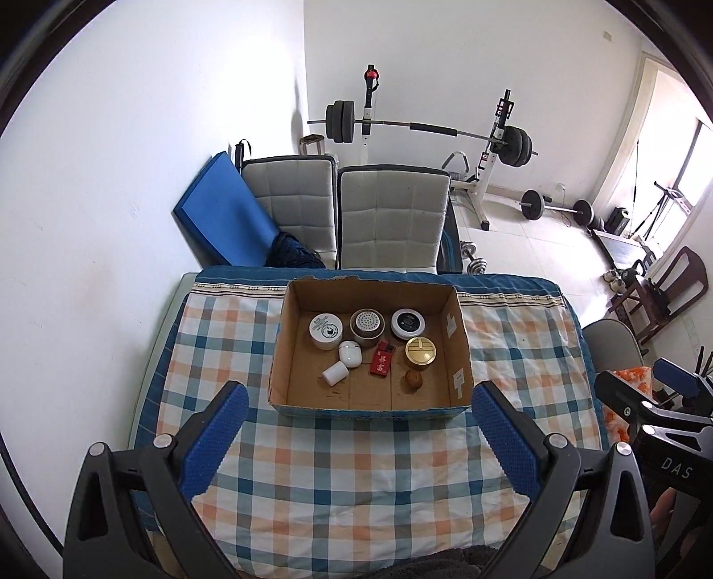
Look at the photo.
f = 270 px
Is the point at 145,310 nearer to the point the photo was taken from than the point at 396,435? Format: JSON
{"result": false}
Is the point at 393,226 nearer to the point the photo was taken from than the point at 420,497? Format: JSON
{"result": false}
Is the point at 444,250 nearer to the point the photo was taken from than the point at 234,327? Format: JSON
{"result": false}
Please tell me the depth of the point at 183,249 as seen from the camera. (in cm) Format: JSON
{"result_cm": 65.9}
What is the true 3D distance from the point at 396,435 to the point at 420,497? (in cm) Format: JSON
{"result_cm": 12.5}
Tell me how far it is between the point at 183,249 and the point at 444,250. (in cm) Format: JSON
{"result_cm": 133.9}
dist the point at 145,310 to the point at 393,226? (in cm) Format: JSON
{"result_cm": 81.1}
